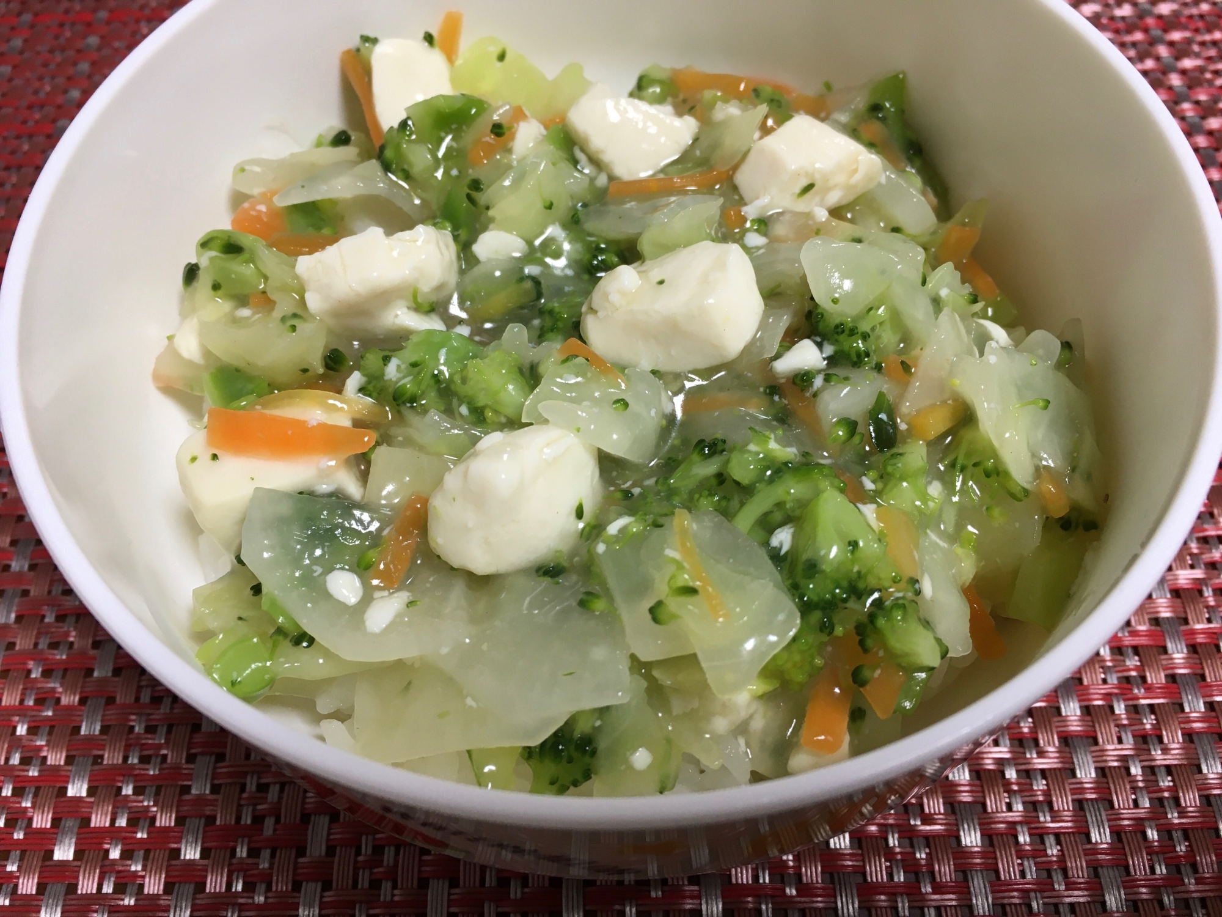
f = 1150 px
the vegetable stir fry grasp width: 115 millimeters
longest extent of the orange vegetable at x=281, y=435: 20 millimeters
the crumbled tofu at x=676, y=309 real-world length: 22 millimeters
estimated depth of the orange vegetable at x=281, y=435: 138 millimeters
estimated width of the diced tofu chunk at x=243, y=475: 18 millimeters
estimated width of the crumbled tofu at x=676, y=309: 14 millimeters
